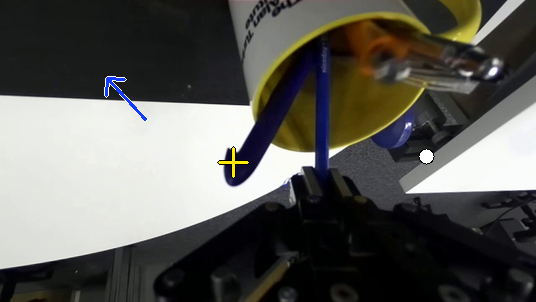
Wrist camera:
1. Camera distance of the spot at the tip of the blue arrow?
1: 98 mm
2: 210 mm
2
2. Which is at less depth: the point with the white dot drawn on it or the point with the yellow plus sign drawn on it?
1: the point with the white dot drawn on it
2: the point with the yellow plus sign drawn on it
2
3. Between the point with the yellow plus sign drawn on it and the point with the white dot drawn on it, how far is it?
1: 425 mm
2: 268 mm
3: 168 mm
1
